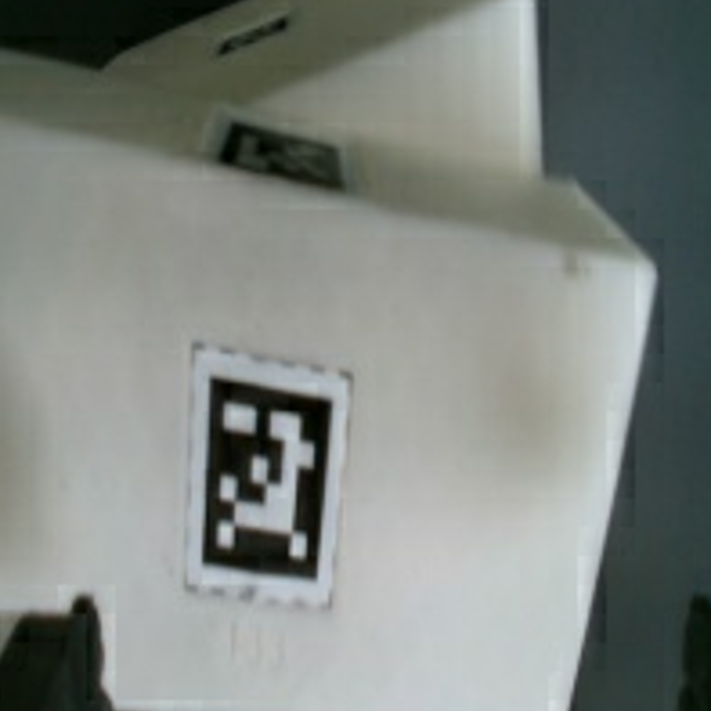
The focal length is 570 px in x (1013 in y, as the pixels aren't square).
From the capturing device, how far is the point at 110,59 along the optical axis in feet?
0.754

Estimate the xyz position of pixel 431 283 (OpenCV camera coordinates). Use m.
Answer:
(0.012, -0.006, 0.088)

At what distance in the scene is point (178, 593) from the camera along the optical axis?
9.6cm

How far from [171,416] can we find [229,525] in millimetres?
14

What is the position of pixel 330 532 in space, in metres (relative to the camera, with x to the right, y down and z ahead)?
(-0.004, 0.017, 0.097)

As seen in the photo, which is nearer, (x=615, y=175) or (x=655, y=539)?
(x=615, y=175)

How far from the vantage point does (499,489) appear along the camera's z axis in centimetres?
9.8

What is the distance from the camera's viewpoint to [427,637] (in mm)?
103

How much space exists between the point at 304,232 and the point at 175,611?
4.3 cm

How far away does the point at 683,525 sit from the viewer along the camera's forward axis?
12.39 inches

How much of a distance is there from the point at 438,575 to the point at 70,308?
2.52 inches

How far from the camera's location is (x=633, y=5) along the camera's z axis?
24.8 centimetres

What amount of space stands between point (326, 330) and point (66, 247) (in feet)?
0.123

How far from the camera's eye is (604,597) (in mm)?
321

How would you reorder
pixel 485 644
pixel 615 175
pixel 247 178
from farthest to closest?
pixel 615 175
pixel 485 644
pixel 247 178

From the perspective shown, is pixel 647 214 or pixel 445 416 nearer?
pixel 445 416

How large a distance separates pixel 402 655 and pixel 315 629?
0.053 ft

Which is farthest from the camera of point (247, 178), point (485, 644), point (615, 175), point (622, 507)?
point (622, 507)

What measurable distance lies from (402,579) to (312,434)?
0.023m

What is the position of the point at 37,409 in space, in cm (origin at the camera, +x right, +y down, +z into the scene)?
(-4.8, 0.5, 8.6)

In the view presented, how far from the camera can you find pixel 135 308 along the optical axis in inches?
3.28

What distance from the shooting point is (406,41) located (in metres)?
0.111

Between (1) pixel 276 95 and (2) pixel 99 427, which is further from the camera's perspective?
(1) pixel 276 95
